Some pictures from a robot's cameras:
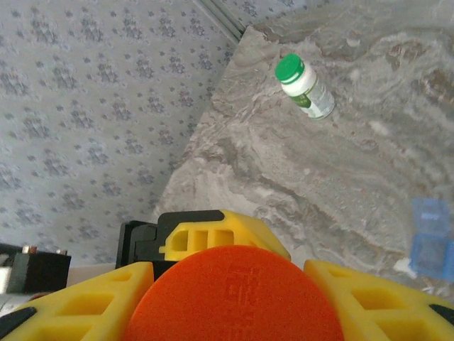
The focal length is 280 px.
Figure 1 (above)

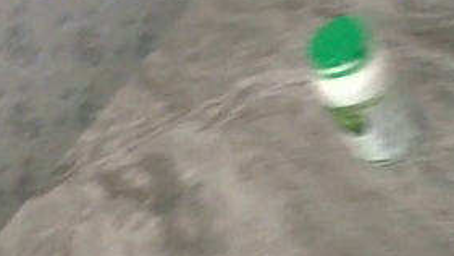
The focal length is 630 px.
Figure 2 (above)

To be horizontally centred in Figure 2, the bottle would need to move left.
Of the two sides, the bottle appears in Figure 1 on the right.
